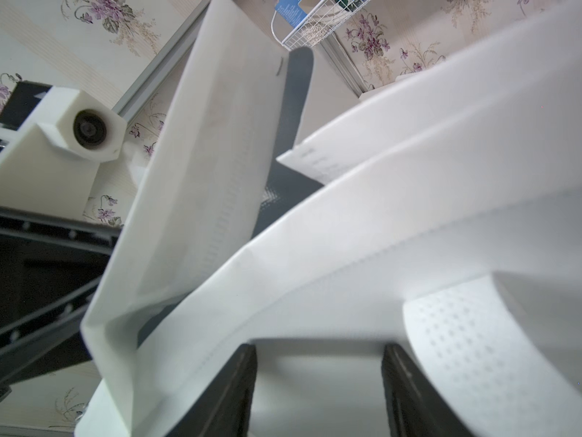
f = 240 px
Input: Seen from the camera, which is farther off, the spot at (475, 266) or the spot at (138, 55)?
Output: the spot at (138, 55)
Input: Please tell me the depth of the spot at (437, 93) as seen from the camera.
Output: about 4.9 centimeters
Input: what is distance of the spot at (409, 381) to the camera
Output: about 7.0 centimeters
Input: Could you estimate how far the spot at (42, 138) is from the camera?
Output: about 13.8 centimeters
